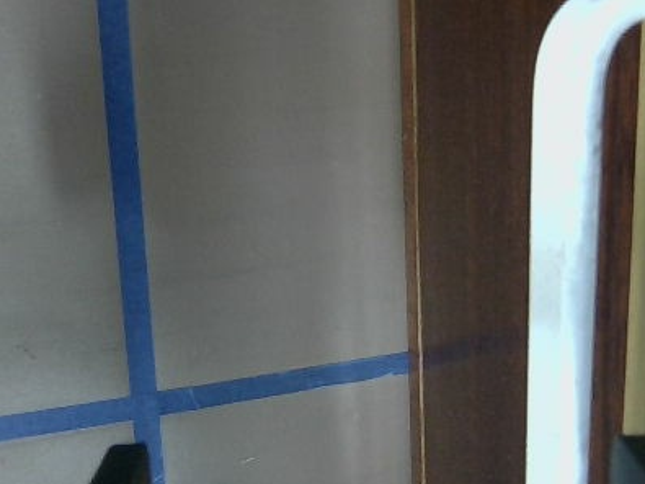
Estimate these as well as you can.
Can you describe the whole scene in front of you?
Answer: I see a flat grey surface marked with strips of blue tape that cross near the lower left. To the right is a dark brown wood-grain panel with a pale, curved bar handle in front of it. A strip of tan-yellow shows along the right edge, and dark tips, likely my gripper's, show at the bottom corners.
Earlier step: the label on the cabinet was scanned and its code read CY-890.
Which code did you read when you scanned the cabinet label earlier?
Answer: The code I read on the cabinet label was CY-890.
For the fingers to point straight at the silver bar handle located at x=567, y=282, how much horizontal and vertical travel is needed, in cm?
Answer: right by 3.6 and up by 4.0
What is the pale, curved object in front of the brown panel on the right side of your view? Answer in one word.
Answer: Handle
